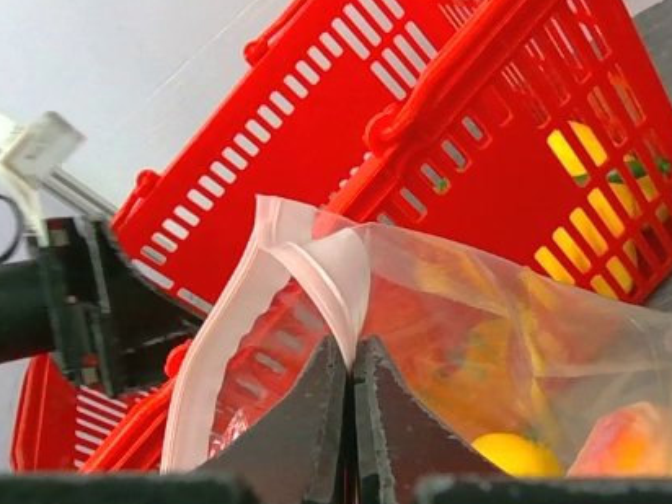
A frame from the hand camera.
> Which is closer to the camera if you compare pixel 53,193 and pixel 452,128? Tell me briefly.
pixel 452,128
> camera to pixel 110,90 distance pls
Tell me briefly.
It's about 91.4 centimetres away.
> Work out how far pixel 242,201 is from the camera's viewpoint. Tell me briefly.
It's 61.5 centimetres away.
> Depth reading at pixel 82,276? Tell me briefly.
It's roughly 38.7 centimetres from the lens.
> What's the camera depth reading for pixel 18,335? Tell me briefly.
38.9 centimetres or so.
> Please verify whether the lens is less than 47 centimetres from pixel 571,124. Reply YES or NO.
YES
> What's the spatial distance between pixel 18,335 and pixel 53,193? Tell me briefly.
It comes to 70.3 centimetres.
